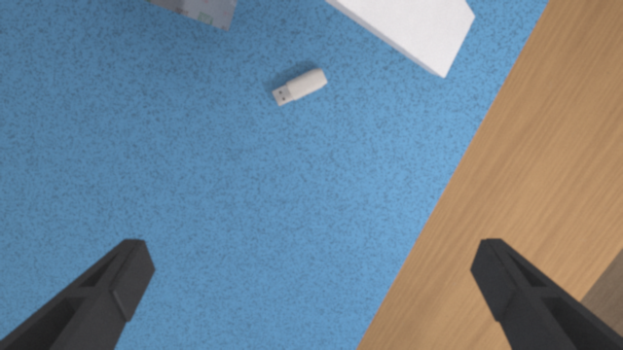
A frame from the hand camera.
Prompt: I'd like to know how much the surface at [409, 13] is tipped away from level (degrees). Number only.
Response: 48

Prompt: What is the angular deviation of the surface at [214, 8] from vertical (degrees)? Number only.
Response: 0

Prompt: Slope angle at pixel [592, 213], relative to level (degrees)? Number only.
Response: 0

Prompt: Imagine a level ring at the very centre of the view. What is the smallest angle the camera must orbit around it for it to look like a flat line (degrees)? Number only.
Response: 71

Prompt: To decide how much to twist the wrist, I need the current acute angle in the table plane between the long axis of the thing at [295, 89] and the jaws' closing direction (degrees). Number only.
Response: 25

